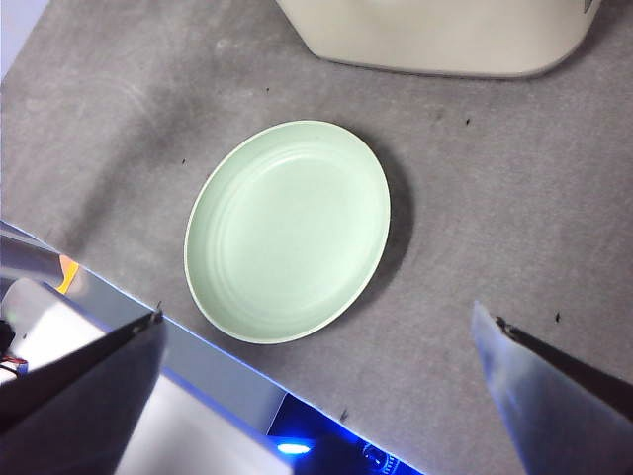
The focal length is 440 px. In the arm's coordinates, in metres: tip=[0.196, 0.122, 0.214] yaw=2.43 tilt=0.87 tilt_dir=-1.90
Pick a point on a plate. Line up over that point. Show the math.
Plate: pixel (287, 232)
Going straight down, the gripper lands at: (441, 388)
Gap right in the image ≈ -0.121 m
Gap up in the image ≈ 0.134 m
Image right, in the arm's axes = (cos(yaw), sin(yaw)) = (cos(2.43), sin(2.43)) = (-0.757, 0.653)
Image up, in the arm's axes = (-sin(yaw), cos(yaw)) = (-0.653, -0.757)
Move = gap right · image right + gap up · image up = -0.121 · (-0.757, 0.653) + 0.134 · (-0.653, -0.757) = (0.004, -0.180) m
Target = tip + move = (0.196, 0.122) + (0.004, -0.180) = (0.200, -0.058) m
Length of the move = √(0.004² + (-0.180)²) = 0.180 m
Already lined up (within 0.02 m)? 0.180 ≥ 0.02, so no
